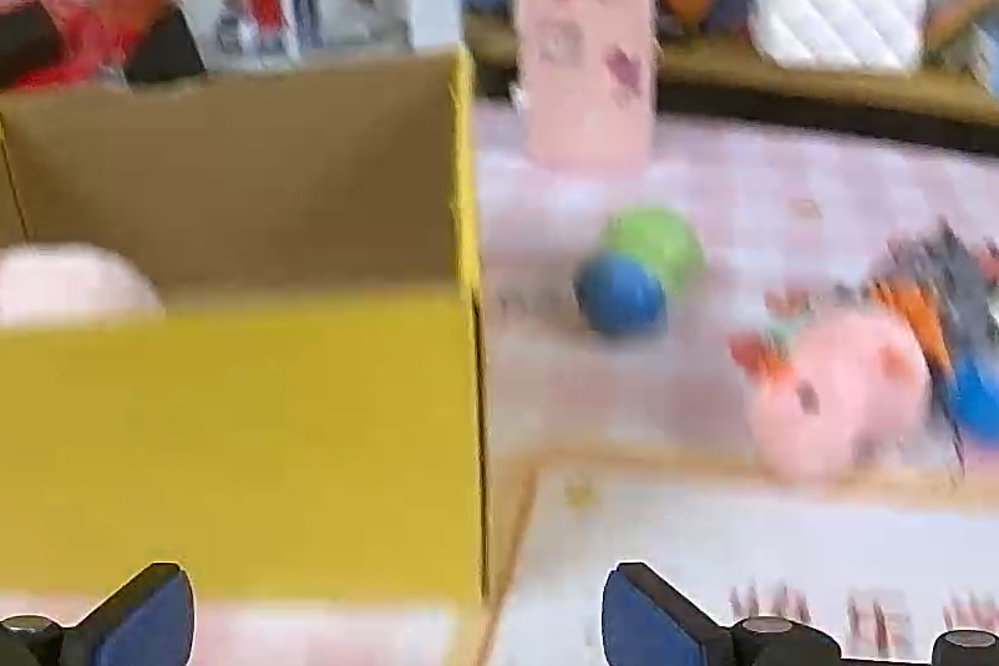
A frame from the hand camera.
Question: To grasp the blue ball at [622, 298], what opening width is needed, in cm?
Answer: About 3.6 centimetres across.

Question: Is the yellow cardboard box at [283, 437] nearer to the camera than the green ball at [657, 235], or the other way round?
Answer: The yellow cardboard box, I think.

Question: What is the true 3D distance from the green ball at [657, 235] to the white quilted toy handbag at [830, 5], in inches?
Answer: 11.9 inches or so.

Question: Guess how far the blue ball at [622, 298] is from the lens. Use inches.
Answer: That's 15.3 inches.

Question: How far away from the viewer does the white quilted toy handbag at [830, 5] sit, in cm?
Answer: About 56.0 centimetres from the camera.

